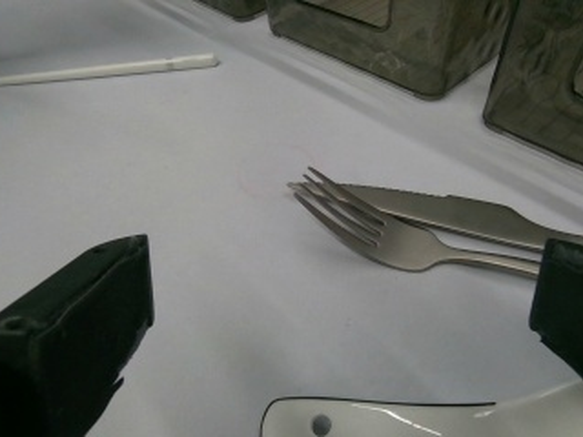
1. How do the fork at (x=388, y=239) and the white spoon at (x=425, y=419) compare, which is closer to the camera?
The white spoon
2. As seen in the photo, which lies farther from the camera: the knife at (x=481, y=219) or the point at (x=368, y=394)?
The knife at (x=481, y=219)
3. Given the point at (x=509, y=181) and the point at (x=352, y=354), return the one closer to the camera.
The point at (x=352, y=354)
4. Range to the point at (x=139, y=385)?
~137 mm
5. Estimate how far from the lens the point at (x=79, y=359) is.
~61 mm
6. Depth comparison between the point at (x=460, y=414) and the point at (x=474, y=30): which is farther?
The point at (x=474, y=30)
